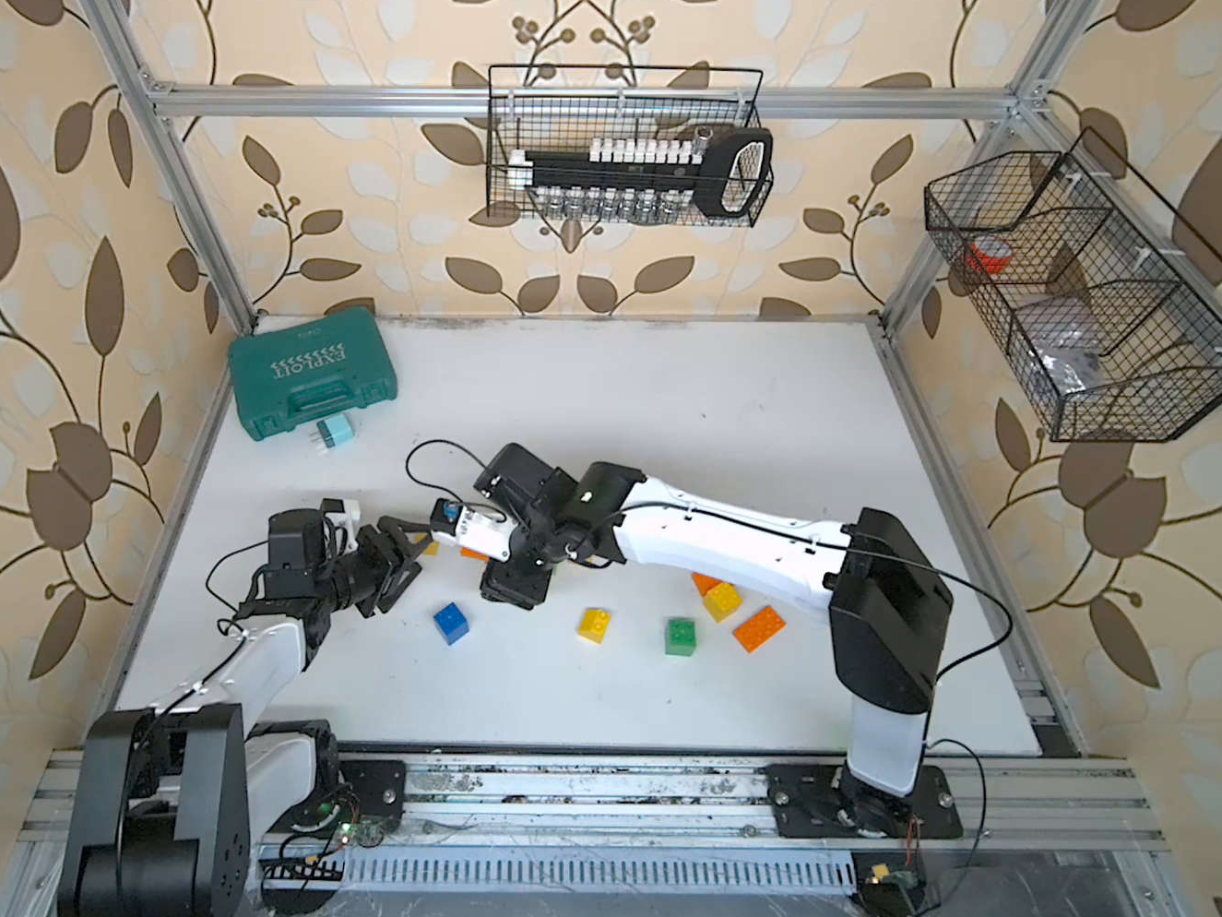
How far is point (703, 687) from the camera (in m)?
0.84
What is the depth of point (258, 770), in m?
0.56
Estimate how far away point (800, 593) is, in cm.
49.0
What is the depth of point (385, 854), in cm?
72.1
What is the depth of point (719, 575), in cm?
54.3
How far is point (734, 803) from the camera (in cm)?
76.2
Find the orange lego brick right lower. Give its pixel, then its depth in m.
(764, 625), 0.873 m
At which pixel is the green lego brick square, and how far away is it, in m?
(681, 636), 0.839 m
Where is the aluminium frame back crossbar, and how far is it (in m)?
(460, 103), 0.919 m
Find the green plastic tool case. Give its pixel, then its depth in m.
(286, 379), 1.085 m
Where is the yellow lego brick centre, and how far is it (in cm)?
(593, 625), 85.9 cm
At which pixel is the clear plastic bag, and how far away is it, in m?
(1062, 336), 0.740 m
